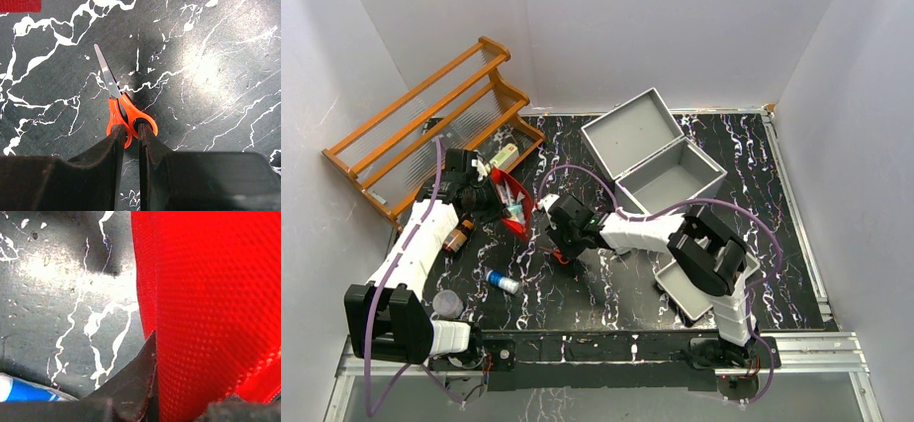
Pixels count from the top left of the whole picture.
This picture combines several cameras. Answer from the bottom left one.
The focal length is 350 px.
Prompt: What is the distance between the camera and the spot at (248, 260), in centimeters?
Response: ~6.1 centimeters

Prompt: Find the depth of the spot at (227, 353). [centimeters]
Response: ~6.7 centimeters

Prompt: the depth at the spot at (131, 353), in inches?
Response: ~12.1 inches

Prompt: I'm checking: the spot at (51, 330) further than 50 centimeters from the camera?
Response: no

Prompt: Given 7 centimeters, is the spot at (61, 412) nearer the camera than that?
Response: yes

